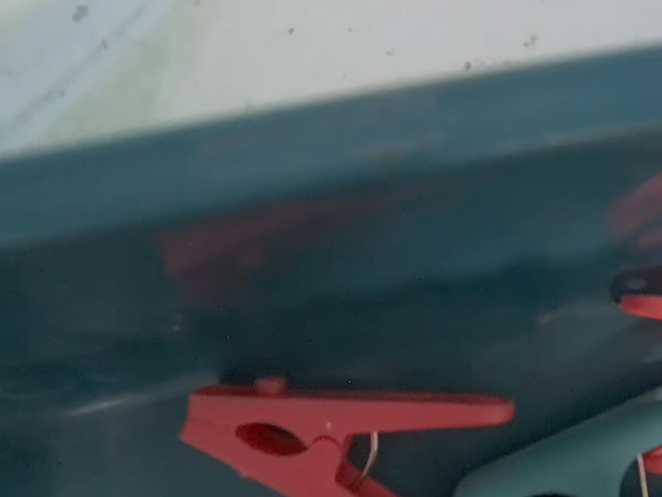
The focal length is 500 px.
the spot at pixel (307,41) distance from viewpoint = 4.1 in.
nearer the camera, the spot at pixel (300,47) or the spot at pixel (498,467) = The spot at pixel (498,467).
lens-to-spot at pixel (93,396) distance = 3.9 in.
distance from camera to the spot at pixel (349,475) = 3.4 in.
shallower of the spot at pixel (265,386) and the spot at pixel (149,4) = The spot at pixel (265,386).
